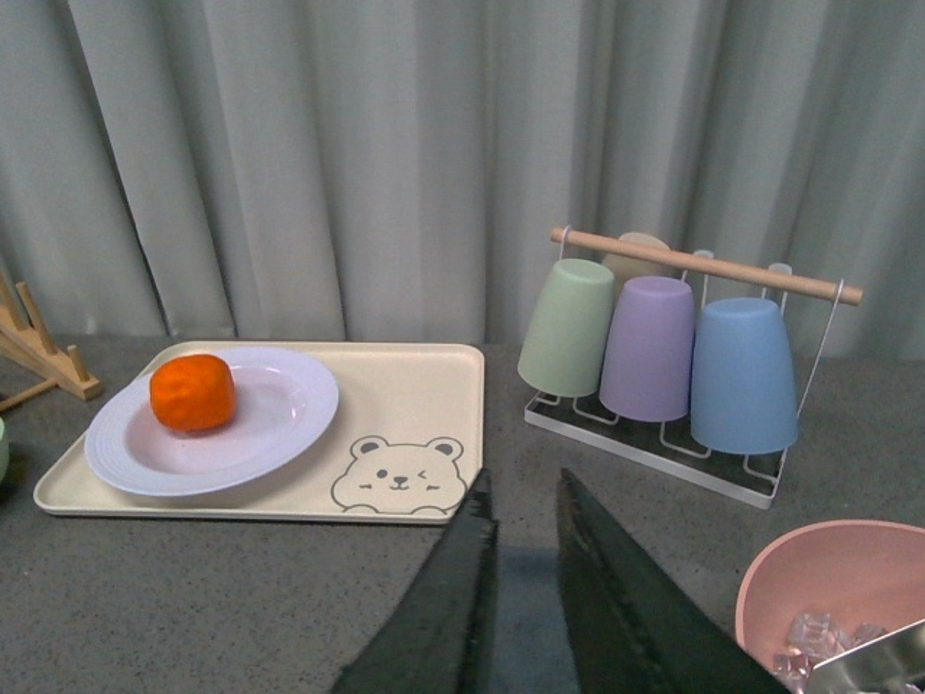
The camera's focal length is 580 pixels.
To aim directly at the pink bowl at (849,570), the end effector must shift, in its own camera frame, down.
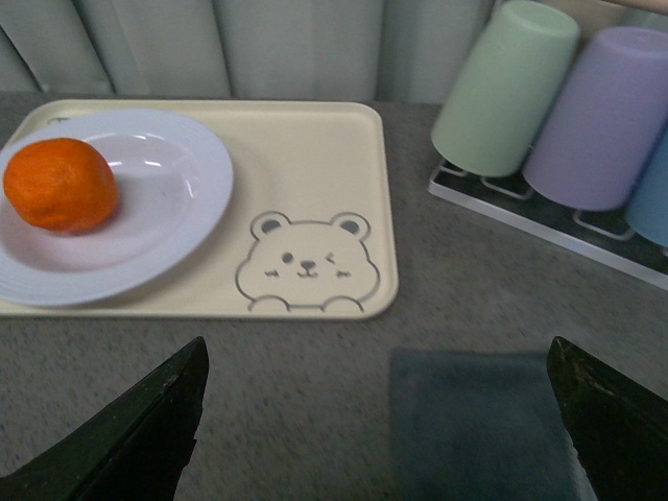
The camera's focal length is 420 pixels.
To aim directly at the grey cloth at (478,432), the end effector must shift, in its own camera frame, down.
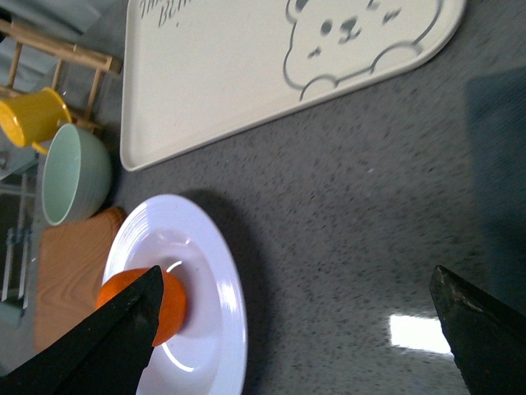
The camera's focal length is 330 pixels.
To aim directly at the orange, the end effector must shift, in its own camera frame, down.
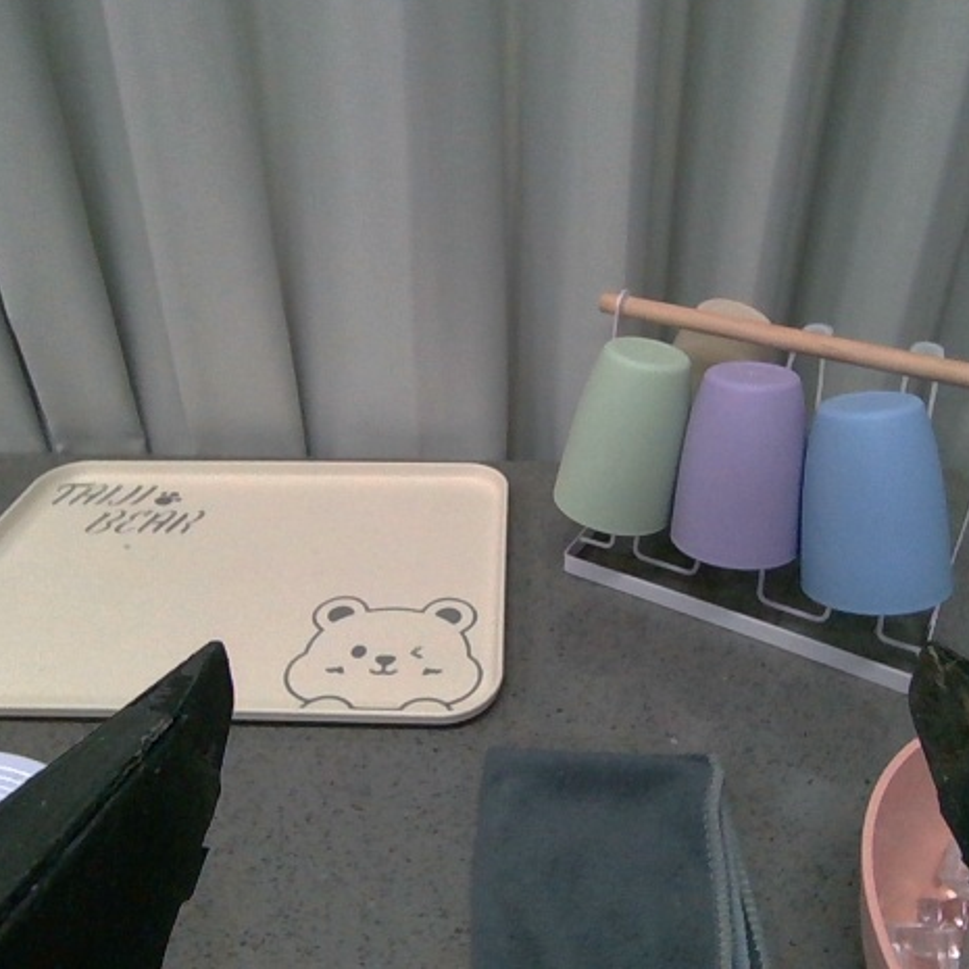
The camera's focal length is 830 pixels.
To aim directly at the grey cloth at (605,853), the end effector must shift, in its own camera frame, down.
